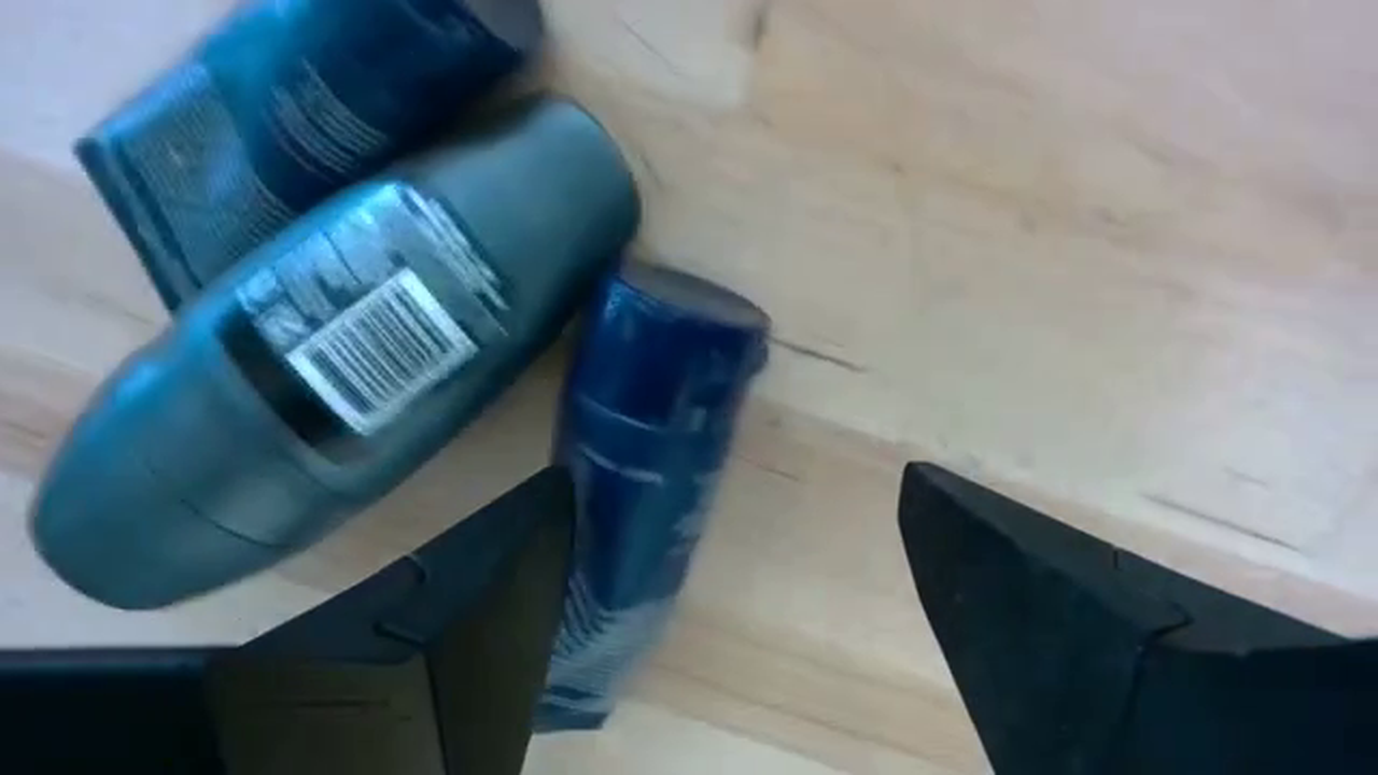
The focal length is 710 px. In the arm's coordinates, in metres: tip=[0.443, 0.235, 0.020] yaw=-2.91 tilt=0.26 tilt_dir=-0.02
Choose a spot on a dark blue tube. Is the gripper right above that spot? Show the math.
Dark blue tube: at (644, 474)
Going straight down, the gripper lands at: (774, 447)
Gap right in the picture ≈ -0.016 m
Gap up in the picture ≈ 0.006 m, ignoring height (the point only appears below the landing spot because of the viewpoint)
Picture right, in the arm's axes = (cos(yaw), sin(yaw)) = (cos(-2.91), sin(-2.91)) = (-0.973, -0.230)
Picture up, in the arm's axes = (-sin(yaw), cos(yaw)) = (0.230, -0.973)
Move = gap right × picture right + gap up × picture up = -0.016 × (-0.973, -0.230) + 0.006 × (0.230, -0.973) = (0.017, -0.002) m
Target = tip + move = (0.443, 0.235) + (0.017, -0.002) = (0.460, 0.233) m
Length of the move = √(0.017² + (-0.002)²) = 0.017 m
Lined up (within 0.02 m)? 0.017 < 0.02, so yes
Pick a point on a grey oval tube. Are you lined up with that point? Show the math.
Grey oval tube: at (324, 369)
Going straight down, the gripper lands at: (774, 447)
Gap right in the picture ≈ -0.063 m
Gap up in the picture ≈ 0.021 m
Picture right, in the arm's axes = (cos(yaw), sin(yaw)) = (cos(-2.91), sin(-2.91)) = (-0.973, -0.230)
Picture up, in the arm's axes = (-sin(yaw), cos(yaw)) = (0.230, -0.973)
Move = gap right × picture right + gap up × picture up = -0.063 × (-0.973, -0.230) + 0.021 × (0.230, -0.973) = (0.066, -0.006) m
Target = tip + move = (0.443, 0.235) + (0.066, -0.006) = (0.509, 0.229) m
Length of the move = √(0.066² + (-0.006)²) = 0.066 m
Lined up (within 0.02 m)? 0.066 ≥ 0.02, so no
